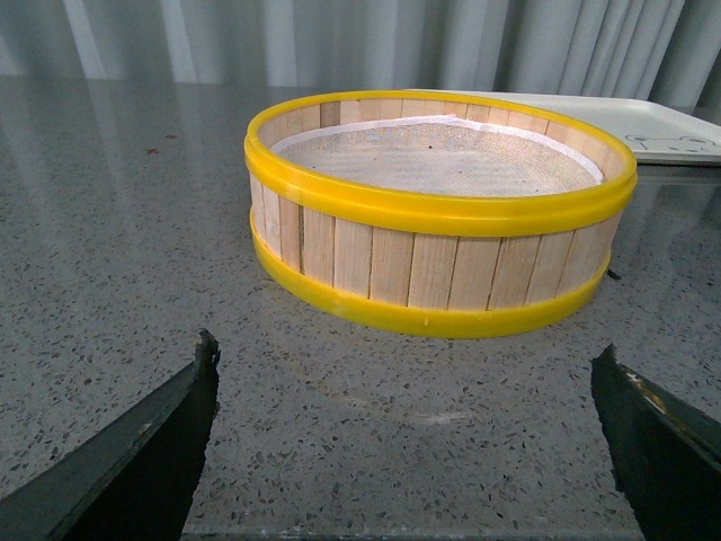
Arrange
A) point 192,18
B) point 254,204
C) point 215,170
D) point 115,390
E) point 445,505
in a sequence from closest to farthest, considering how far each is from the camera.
point 445,505, point 115,390, point 254,204, point 215,170, point 192,18

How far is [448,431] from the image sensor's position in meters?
0.16

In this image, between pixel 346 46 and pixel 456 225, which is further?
pixel 346 46

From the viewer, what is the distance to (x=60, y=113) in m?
0.51

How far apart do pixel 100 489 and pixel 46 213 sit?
29.4cm

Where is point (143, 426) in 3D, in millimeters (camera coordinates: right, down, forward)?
(-36, 25, 74)

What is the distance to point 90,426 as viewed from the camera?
15.4 centimetres

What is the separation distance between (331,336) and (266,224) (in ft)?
0.22

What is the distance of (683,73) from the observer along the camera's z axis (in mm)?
719

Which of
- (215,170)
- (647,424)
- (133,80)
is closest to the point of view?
(647,424)

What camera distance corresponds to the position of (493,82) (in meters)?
0.73

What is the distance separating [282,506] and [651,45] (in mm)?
836

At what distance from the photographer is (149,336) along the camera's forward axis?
0.20 m

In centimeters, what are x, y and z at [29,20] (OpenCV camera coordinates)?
(-48.9, -37.9, 66.1)

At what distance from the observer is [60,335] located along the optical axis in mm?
193

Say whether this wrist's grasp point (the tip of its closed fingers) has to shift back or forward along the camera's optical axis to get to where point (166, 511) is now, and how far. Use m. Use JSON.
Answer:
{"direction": "back", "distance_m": 0.023}

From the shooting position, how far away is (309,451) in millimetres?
151

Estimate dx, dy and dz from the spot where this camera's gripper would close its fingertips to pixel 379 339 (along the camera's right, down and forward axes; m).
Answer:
(0.000, 0.007, 0.100)

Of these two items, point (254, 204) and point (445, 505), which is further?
point (254, 204)

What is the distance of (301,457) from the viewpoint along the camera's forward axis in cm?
14.9

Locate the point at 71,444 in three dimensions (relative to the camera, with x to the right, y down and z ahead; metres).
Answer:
(-0.096, 0.056, 0.148)

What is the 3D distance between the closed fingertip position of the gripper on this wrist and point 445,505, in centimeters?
6.3

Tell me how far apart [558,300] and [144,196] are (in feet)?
0.92

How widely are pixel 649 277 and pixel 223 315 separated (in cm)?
23.7

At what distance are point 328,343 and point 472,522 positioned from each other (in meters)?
0.09

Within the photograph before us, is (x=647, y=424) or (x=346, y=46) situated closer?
(x=647, y=424)

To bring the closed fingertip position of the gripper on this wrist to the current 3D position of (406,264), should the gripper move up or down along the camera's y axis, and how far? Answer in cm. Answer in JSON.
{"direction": "up", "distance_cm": 2.7}
